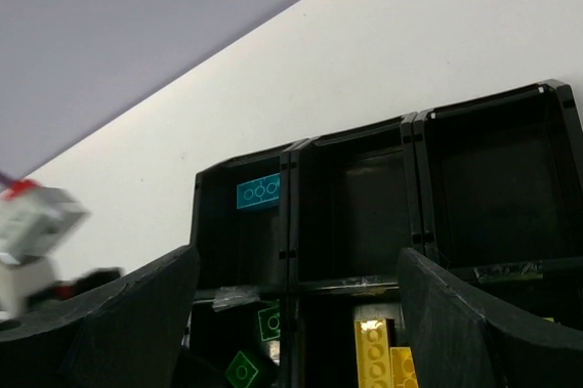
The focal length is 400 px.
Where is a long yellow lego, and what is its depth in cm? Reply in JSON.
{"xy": [371, 334], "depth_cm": 38.2}
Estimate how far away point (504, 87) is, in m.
0.408
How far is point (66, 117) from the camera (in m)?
0.659
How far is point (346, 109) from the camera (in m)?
0.484
